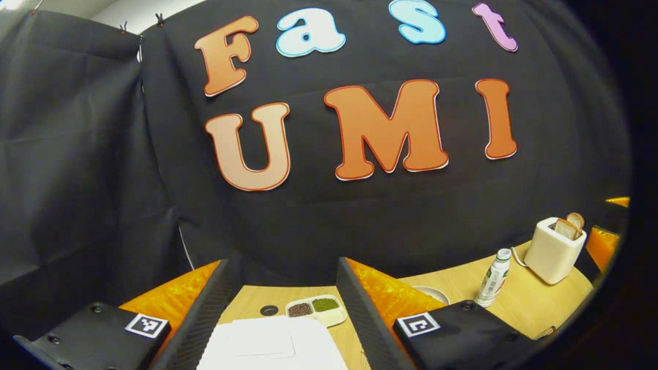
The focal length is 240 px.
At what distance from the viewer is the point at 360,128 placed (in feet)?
2.21

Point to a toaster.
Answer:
[556, 246]

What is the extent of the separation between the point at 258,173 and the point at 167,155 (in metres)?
0.46

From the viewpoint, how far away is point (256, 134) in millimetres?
756

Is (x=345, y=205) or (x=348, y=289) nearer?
(x=348, y=289)

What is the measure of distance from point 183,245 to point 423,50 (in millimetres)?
1320

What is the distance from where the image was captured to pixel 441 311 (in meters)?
0.08

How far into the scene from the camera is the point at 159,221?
2.588 feet

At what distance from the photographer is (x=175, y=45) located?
0.71 metres

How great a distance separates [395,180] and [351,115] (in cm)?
25.6

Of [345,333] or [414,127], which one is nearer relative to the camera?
[345,333]

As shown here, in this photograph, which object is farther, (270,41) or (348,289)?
(270,41)

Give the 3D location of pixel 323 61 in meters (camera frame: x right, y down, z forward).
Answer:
(0.000, -0.446, 0.657)

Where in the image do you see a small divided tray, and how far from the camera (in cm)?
(314, 309), 60.6 cm

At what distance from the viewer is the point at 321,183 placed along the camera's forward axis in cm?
73.7

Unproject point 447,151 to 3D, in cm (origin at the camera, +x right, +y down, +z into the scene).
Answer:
(36.4, -10.3, 63.7)

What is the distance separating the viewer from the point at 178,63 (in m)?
0.74

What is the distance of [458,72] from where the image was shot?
57.9 centimetres

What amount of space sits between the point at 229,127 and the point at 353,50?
0.54m
